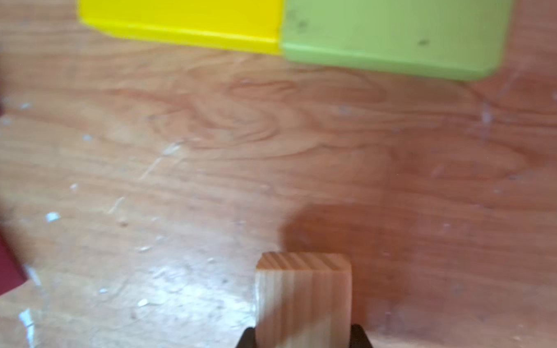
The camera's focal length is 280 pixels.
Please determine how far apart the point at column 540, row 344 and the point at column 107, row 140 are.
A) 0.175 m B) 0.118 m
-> A) 0.175 m
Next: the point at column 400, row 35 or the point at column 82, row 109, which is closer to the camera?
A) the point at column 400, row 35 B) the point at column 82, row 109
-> A) the point at column 400, row 35
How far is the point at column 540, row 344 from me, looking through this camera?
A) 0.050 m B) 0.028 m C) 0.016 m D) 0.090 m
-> D) 0.090 m
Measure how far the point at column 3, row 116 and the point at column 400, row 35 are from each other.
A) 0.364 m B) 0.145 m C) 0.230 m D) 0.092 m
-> B) 0.145 m
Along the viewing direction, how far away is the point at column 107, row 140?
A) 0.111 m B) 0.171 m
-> A) 0.111 m
